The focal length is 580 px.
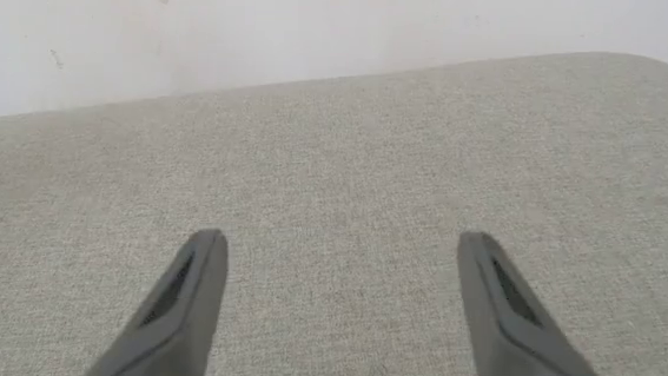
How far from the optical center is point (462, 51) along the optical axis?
2.024 ft

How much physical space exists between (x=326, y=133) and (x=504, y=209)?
0.422 ft

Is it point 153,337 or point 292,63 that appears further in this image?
point 292,63

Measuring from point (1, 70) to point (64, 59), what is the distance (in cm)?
6.7

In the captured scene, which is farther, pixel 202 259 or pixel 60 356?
pixel 60 356

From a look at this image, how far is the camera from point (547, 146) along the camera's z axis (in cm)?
34.3

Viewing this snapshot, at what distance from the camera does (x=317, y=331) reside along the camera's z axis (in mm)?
236

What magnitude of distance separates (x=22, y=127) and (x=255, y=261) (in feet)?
0.88

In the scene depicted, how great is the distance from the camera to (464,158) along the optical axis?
33.4cm

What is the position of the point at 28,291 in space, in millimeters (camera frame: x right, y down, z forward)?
(-138, 47, 264)

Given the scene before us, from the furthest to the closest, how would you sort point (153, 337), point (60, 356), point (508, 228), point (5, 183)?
point (5, 183) → point (508, 228) → point (60, 356) → point (153, 337)

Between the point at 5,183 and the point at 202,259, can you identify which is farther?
the point at 5,183

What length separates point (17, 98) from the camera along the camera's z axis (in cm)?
61.7

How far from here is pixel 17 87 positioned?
24.04 inches

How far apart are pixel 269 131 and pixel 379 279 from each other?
16.1cm

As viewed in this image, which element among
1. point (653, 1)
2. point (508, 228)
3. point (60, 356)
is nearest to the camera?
point (60, 356)

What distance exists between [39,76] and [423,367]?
0.55m

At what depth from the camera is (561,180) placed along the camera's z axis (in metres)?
0.31

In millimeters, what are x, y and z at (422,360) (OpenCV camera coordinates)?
(34, 66, 223)

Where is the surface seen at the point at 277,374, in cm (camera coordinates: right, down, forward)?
(-2.2, 7.0, 22.2)

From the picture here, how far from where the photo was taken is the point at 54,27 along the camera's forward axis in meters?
0.58

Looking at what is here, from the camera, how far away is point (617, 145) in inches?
13.40

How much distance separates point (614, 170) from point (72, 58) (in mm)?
522
